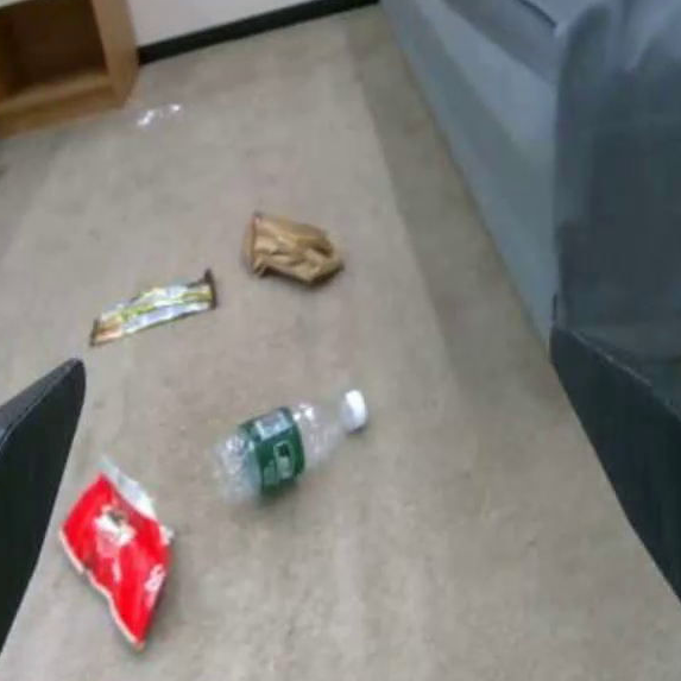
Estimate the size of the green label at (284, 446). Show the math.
Real size ≈ 5.0 cm
Endpoints: (255, 457), (301, 441)
Size in pixels = sqrt((301 - 255)^2 + (457 - 441)^2) = 49 px
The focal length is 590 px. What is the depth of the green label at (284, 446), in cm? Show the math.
Depth = focal length * real size / size in pixels = 590 * 5.0 / 49 = 60.2 cm
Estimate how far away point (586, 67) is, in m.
0.483
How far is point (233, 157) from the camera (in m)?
1.298
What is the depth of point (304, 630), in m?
0.531
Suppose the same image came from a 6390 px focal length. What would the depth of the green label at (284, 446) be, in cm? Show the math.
Depth = focal length * real size / size in pixels = 6390 * 5.0 / 49 = 652.0 cm
